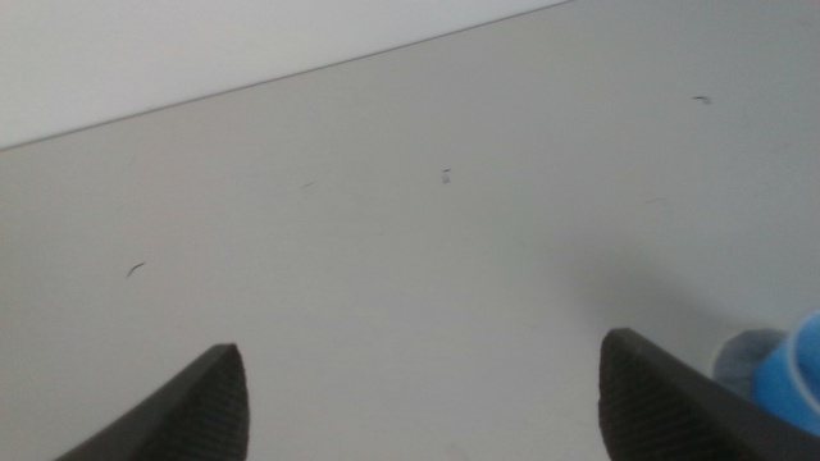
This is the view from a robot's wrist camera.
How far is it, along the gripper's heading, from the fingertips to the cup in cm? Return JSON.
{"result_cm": 16.8}
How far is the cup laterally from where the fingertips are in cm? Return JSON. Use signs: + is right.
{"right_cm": 21.2}
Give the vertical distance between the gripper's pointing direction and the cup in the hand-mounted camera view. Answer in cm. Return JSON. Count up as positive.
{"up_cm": -12.9}
